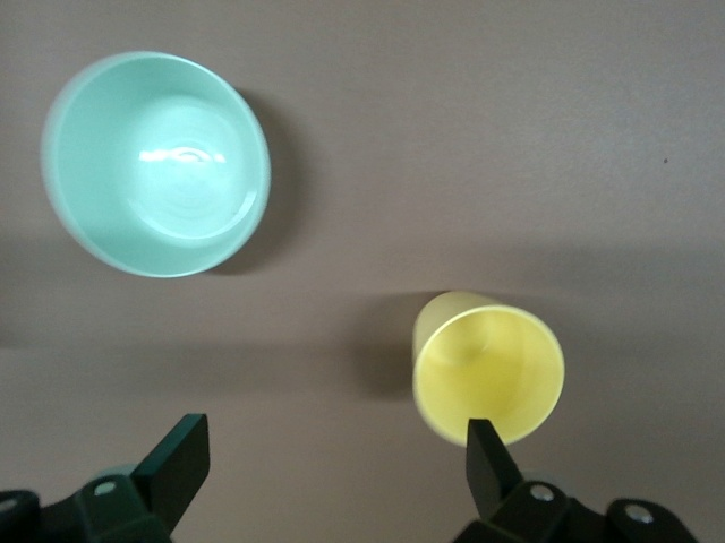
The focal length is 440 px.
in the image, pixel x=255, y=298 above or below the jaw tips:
above
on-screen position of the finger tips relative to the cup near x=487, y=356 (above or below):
below
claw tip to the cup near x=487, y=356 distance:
16 cm
